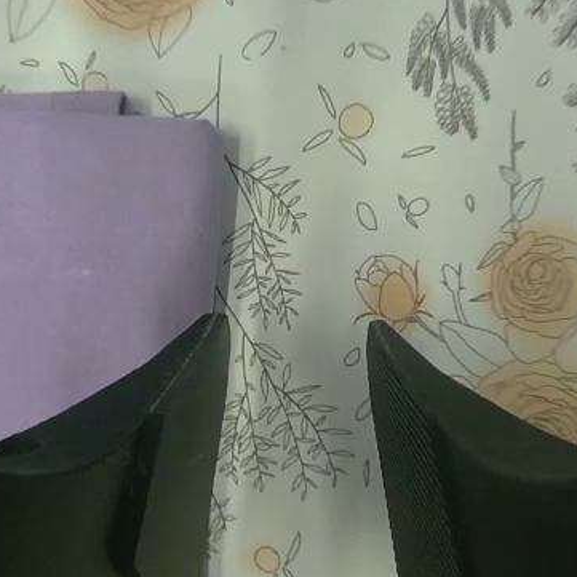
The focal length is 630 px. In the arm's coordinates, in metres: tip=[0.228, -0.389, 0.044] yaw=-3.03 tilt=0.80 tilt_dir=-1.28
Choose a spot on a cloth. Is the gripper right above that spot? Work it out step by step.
Cloth: at (3, 258)
Going straight down, the gripper lands at: (311, 310)
Offset right in the picture ≈ -0.083 m
Offset up in the picture ≈ 0.014 m
Picture right, in the arm's axes = (cos(yaw), sin(yaw)) = (cos(-3.03), sin(-3.03)) = (-0.994, -0.111)
Picture up, in the arm's axes = (-sin(yaw), cos(yaw)) = (0.111, -0.994)
Move = offset right * picture right + offset up * picture up = -0.083 * (-0.994, -0.111) + 0.014 * (0.111, -0.994) = (0.084, -0.005) m
New position = tip + move = (0.228, -0.389) + (0.084, -0.005) = (0.312, -0.394) m
Length of the move = sqrt(0.084^2 + (-0.005)^2) = 0.084 m
Lined up (within 0.02 m)? 0.084 >= 0.02, so no
